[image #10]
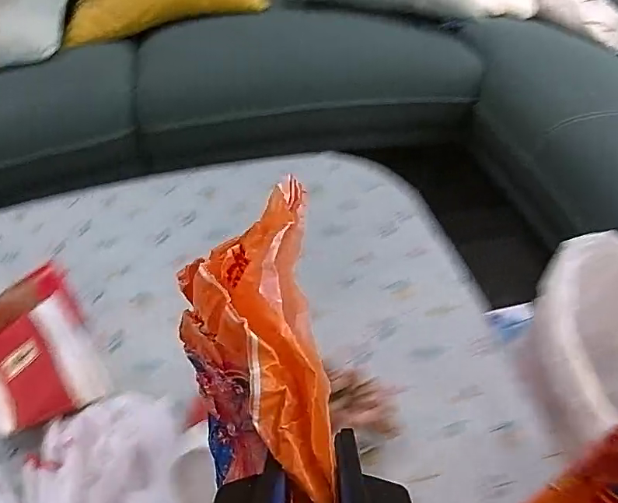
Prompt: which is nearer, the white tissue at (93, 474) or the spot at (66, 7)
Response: That's the white tissue at (93, 474).

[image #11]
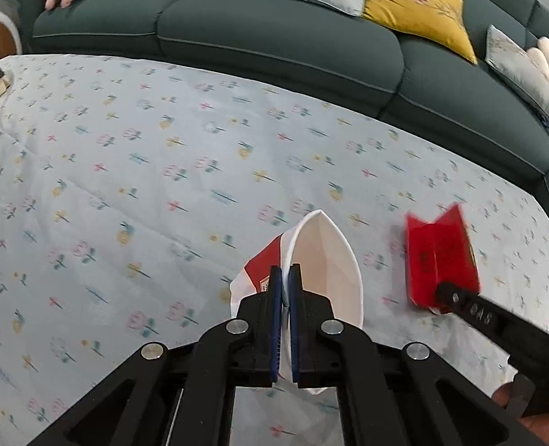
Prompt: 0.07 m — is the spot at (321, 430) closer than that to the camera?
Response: no

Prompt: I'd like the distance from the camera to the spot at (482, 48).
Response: The camera is 0.743 m from the spot at (482, 48).

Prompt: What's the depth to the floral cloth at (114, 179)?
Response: 0.225 m from the camera.

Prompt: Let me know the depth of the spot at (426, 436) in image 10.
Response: About 0.279 m from the camera.

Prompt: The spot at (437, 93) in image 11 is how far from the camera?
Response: Approximately 0.586 m.

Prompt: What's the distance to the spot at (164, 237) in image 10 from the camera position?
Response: The camera is 0.397 m from the spot at (164, 237) in image 10.

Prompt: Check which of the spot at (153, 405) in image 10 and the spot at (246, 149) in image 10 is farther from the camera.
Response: The farther one is the spot at (246, 149) in image 10.

